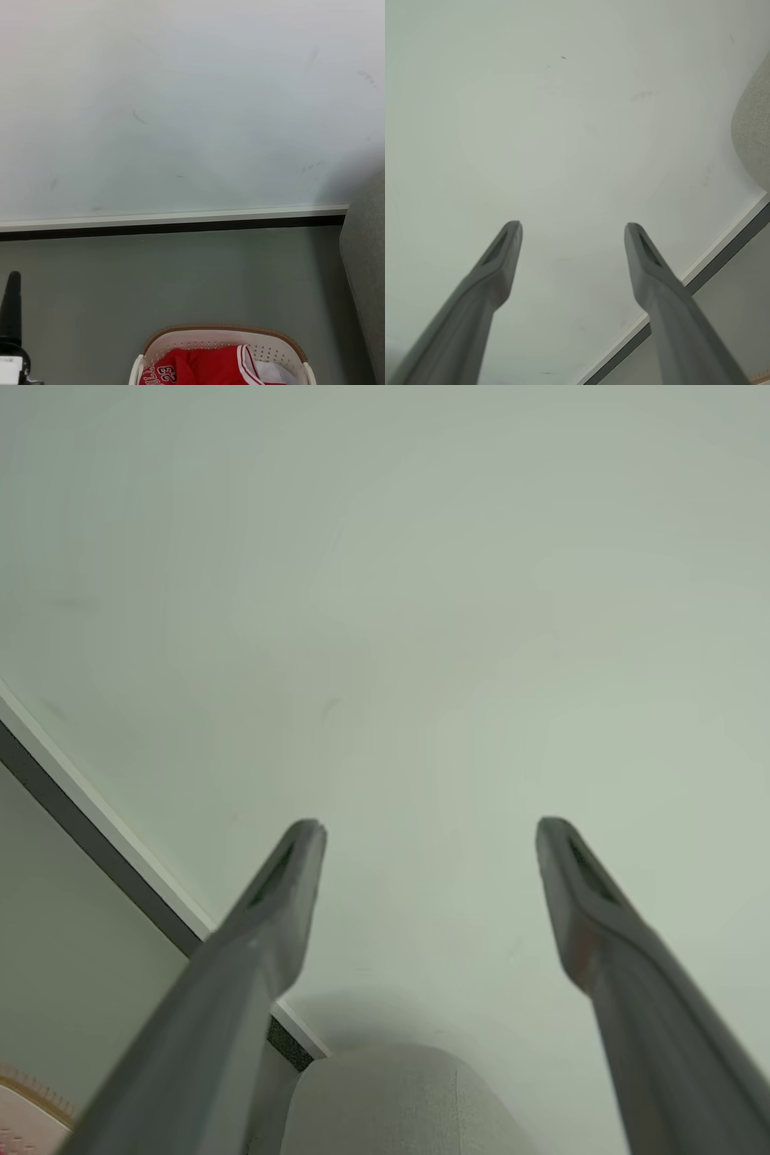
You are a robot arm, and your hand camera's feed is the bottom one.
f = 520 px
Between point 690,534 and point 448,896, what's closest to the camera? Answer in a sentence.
It looks like point 690,534 is nearer.
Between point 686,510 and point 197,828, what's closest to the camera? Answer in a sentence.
It looks like point 686,510 is nearer.
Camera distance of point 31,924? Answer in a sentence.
I'd estimate 22.6 in.
